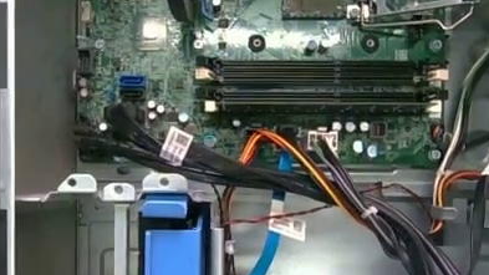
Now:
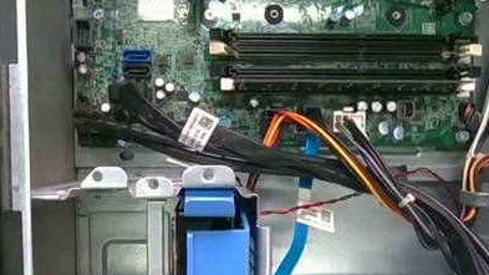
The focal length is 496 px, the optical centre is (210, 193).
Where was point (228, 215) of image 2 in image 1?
[180, 217]
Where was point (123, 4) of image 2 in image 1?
[122, 35]
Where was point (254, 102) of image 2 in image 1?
[236, 122]
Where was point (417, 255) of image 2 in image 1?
[390, 266]
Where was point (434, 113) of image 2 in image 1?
[407, 133]
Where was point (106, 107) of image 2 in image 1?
[103, 126]
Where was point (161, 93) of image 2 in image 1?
[152, 114]
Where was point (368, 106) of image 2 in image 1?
[342, 126]
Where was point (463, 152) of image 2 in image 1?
[435, 169]
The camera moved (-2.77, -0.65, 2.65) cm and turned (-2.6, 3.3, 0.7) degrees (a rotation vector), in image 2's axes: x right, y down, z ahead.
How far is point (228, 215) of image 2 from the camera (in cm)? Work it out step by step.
Match in image 1: (180, 217)
Lens distortion: small
With the camera's turn undone = (180, 217) rotated by (2.6, -3.3, -0.7) degrees = (151, 195)
Disparity in x = 151 − 228 = -77 px
Pixels from centre = 151 − 210 = -59 px
Depth = (focal length × move right − pixels from centre × move ahead) / disparity = (496 × (-2.77) − (-59) × 2.65) / (-77) = (-1373.92 − (-156.35)) / (-77) = -1217.57 / (-77) = 15.8 cm
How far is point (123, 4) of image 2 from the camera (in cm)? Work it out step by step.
Match in image 1: (122, 35)
Lens distortion: small
With the camera's turn undone = (122, 35) rotated by (2.6, -3.3, -0.7) degrees = (88, 9)
Disparity in x = 88 − 123 = -35 px
Pixels from centre = 88 − 210 = -122 px
Depth = (focal length × move right − pixels from centre × move ahead) / disparity = (496 × (-2.77) − (-122) × 2.65) / (-35) = (-1373.92 − (-323.3)) / (-35) = -1050.62 / (-35) = 30.0 cm
